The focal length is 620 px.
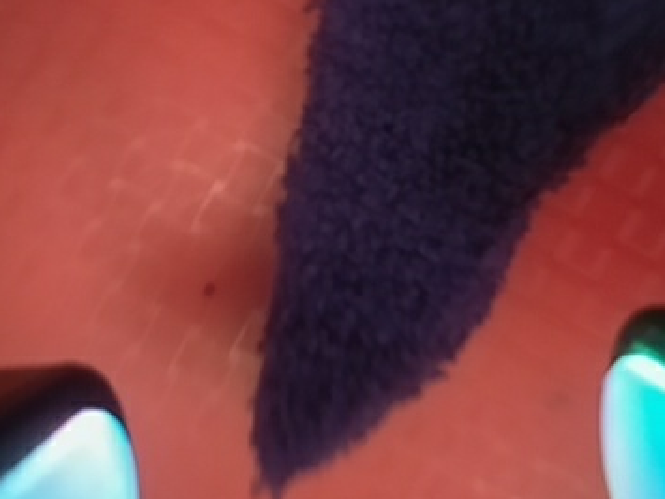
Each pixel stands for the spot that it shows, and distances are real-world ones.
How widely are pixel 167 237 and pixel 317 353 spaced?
0.117 ft

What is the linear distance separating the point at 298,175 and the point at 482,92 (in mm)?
36

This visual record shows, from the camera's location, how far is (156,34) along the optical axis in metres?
0.11

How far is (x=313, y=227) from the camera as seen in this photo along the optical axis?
0.11 m

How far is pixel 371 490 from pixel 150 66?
0.297 ft

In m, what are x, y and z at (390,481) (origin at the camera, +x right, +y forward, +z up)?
(0.011, 0.121, -0.044)

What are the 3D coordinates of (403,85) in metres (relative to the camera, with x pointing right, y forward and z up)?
(0.012, 0.106, 0.028)

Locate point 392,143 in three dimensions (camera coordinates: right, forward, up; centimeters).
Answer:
(1.0, 10.7, 1.8)

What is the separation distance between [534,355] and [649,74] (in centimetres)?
5.5

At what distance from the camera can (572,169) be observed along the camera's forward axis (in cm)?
10.9

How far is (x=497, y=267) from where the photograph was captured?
0.11m

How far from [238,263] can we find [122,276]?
0.075ft

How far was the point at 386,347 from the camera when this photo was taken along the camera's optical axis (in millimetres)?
115

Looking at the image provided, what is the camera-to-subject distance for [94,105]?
0.12 meters

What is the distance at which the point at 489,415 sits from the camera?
0.12m

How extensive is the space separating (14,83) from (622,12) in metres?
0.11

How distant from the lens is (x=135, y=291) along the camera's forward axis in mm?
121

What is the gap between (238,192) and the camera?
4.57 inches
